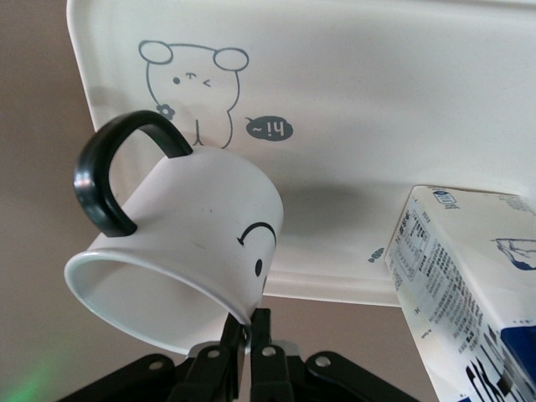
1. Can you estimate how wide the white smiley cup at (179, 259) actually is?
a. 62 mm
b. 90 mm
b. 90 mm
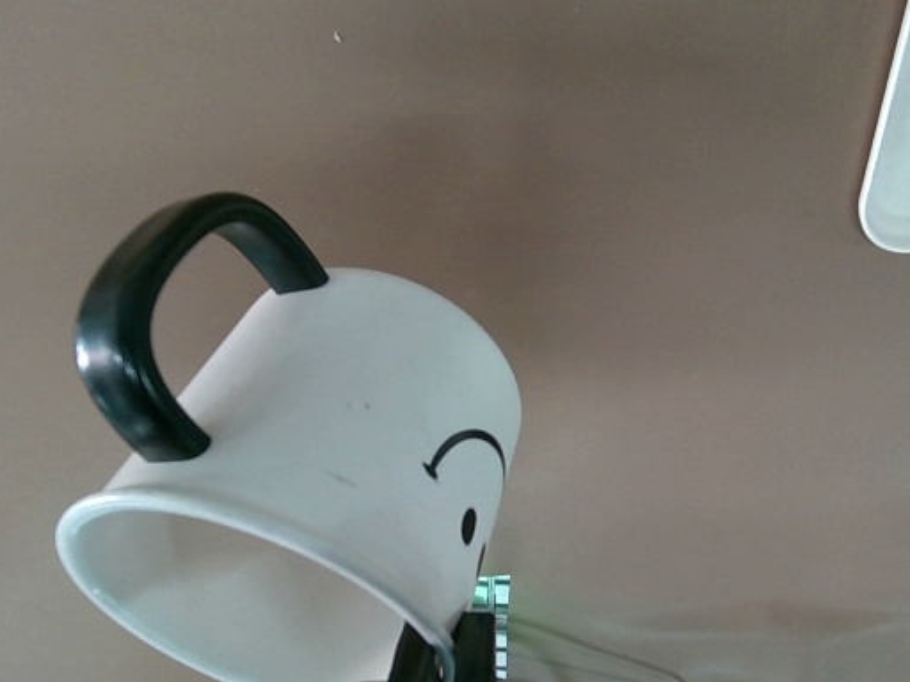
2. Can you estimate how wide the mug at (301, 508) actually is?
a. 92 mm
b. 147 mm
a. 92 mm
